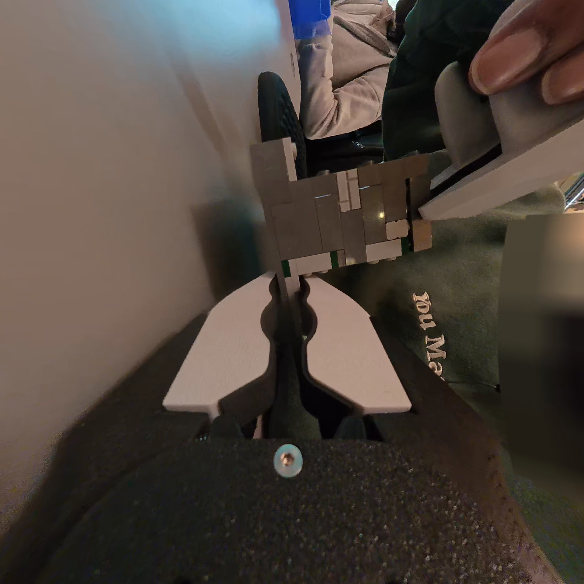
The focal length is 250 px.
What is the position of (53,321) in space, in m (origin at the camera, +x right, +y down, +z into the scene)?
(-0.061, 0.008, 0.063)

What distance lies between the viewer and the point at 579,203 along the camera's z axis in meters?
2.29

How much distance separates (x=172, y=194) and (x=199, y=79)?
3.09 inches

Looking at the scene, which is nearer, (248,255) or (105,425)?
(105,425)

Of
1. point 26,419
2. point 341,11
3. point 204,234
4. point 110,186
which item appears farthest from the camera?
point 341,11

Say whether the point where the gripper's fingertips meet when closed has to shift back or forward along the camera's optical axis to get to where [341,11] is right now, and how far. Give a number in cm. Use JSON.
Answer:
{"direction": "forward", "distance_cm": 58.9}

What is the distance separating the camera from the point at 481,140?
0.395 feet

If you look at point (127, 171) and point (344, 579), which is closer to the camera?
point (344, 579)

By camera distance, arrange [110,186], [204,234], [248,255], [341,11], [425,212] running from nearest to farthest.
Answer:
[110,186]
[425,212]
[204,234]
[248,255]
[341,11]

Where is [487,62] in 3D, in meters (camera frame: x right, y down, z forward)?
(0.066, -0.078, 0.083)

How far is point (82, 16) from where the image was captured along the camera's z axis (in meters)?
0.07

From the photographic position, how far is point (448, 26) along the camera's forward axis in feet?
0.54

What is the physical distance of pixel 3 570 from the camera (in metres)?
0.05

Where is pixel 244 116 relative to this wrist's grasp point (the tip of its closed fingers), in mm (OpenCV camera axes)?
(-37, -133, 54)

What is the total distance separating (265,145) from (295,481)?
110 millimetres

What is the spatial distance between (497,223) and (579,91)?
0.21 m

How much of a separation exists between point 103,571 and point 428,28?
1.003ft

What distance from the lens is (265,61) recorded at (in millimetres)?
264

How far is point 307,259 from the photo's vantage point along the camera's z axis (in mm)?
113

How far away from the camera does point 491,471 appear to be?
0.170 feet

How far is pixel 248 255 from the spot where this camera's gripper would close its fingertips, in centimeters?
6.0

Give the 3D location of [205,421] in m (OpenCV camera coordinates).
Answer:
(-0.021, 0.032, 0.060)

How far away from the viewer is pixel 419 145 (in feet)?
0.97

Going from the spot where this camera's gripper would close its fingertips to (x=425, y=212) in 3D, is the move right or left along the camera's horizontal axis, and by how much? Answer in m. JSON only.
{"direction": "right", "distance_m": 0.058}

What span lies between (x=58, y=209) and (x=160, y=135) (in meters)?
0.06

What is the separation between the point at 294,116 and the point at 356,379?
0.35 m

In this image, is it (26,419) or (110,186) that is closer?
(26,419)
